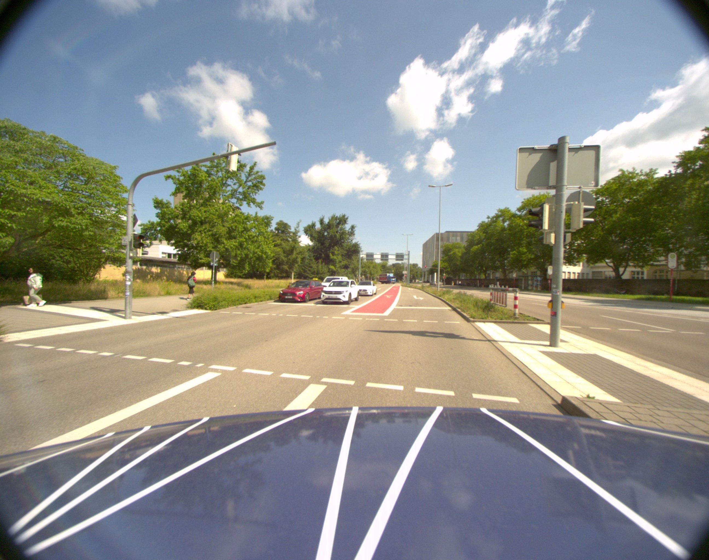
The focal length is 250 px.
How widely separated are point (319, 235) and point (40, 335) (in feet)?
210

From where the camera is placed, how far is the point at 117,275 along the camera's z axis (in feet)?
83.1

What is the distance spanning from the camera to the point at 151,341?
22.2 feet

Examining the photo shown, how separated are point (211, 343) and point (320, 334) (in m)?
2.93

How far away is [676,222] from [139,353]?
46.7 m

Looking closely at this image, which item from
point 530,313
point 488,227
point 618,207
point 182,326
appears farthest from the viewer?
point 488,227

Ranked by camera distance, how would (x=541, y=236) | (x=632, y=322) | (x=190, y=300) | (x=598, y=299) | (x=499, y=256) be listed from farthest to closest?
(x=499, y=256) > (x=598, y=299) > (x=190, y=300) > (x=632, y=322) > (x=541, y=236)

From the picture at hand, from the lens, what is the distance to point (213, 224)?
920 inches

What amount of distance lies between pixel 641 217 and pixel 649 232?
8.01 ft

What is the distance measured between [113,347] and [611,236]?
53.6 metres

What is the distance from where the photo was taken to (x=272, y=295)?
56.1 ft

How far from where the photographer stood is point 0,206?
8.58 meters

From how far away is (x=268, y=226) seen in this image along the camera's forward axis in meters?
28.0

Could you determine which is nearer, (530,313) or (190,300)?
(530,313)

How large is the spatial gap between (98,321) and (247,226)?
15935 millimetres

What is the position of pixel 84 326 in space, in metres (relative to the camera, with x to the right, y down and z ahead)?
(-9.19, 1.46, 8.41)

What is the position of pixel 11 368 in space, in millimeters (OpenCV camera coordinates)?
(-6606, 1636, 4780)

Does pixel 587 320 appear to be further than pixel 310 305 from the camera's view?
No

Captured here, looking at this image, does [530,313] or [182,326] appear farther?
[530,313]

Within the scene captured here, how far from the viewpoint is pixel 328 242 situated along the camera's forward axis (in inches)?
2522

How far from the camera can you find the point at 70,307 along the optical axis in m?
11.4

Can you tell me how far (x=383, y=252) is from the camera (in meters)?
55.1

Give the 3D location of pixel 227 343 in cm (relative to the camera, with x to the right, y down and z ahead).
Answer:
(-340, 159, 658)
